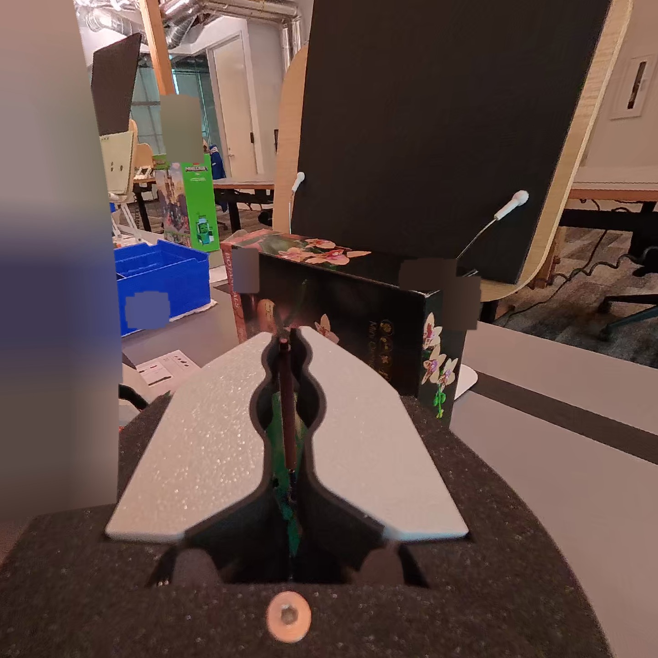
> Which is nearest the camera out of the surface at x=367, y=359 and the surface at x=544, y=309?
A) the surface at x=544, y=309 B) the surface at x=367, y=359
B
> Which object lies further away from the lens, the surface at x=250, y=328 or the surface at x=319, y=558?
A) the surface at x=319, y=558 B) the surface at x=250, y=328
B
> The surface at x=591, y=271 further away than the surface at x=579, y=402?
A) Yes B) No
A
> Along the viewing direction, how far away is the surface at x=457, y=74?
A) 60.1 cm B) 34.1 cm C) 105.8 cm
B
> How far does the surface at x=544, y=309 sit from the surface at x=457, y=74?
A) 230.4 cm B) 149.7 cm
A
